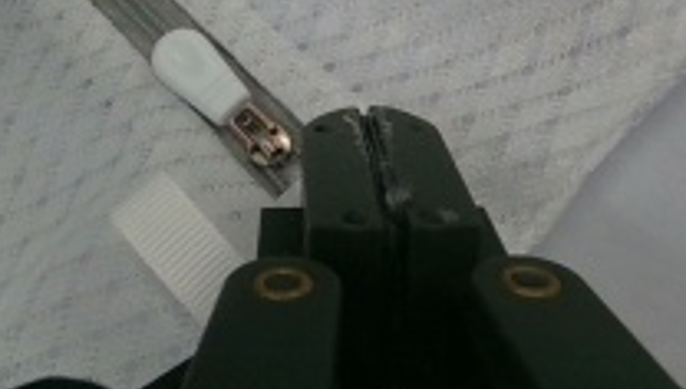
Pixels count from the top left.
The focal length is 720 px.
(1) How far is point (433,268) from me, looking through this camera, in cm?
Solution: 7.2 cm
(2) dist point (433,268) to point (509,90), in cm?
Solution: 5.5 cm
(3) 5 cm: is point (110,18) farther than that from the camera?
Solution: yes
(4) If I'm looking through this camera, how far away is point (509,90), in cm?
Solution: 11.7 cm
